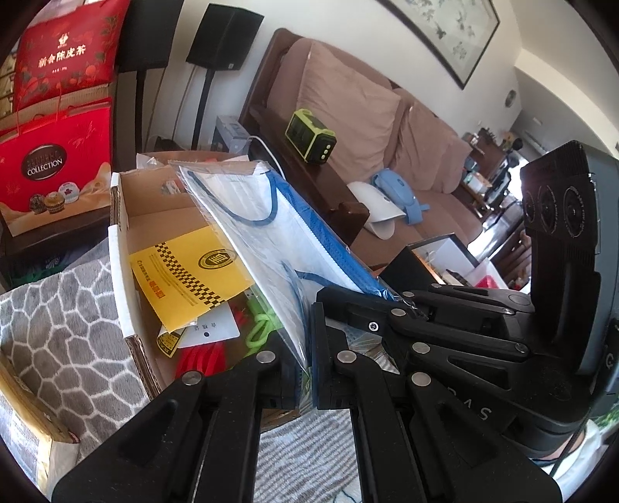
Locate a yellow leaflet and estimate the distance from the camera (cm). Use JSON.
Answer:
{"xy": [190, 279], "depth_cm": 17.8}

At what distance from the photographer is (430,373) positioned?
66 mm

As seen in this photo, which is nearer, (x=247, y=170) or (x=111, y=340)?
(x=111, y=340)

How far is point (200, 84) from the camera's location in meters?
0.646

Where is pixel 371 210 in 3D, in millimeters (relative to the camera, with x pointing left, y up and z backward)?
(-201, 122, -723)

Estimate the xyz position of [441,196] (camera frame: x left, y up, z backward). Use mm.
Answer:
(-989, 389, -1545)

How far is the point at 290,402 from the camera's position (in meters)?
0.067

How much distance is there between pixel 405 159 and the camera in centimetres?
116.2

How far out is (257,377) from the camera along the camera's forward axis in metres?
0.068

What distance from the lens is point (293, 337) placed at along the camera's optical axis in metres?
0.092

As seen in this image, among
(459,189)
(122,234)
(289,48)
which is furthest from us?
(459,189)

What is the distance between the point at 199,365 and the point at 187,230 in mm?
159

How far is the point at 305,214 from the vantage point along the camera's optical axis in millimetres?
172

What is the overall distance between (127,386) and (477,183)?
9.337 ft

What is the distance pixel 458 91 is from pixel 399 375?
2267mm

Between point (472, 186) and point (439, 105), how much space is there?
102.5 centimetres

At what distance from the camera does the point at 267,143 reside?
0.660 m

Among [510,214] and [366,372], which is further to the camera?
[510,214]
